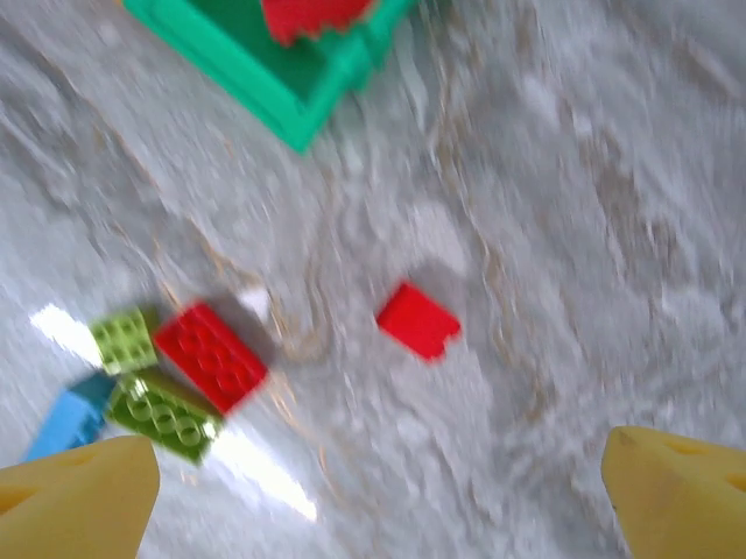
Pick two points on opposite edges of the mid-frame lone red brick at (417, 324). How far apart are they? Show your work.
True size: about 3.2 cm
Edge pixels: (402, 345), (434, 301)
Apparent size = sqrt((434 - 402)^2 + (345 - 301)^2) = 54 px
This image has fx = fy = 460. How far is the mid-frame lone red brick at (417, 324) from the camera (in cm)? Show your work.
Depth = focal length * true size / apparent size = 460 * 3.2 / 54 = 27.3 cm
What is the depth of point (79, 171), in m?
0.272
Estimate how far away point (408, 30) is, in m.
0.275
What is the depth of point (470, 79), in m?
0.280
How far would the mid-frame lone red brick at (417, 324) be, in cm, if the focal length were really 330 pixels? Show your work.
Depth = focal length * true size / apparent size = 330 * 3.2 / 54 = 19.6 cm
